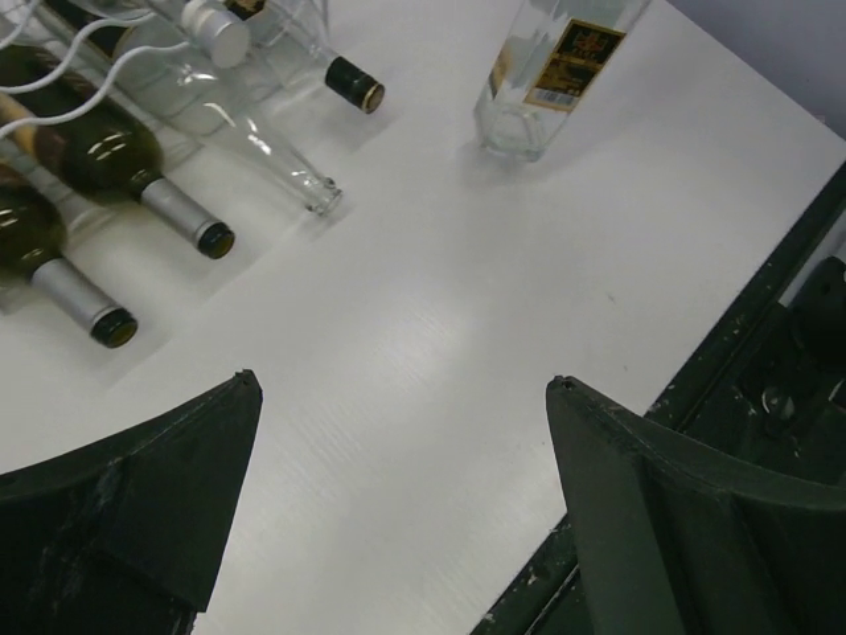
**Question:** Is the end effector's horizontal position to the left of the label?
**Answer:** Yes

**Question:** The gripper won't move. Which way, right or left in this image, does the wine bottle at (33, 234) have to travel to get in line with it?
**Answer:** Right

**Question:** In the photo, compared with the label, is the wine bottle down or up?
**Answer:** Down

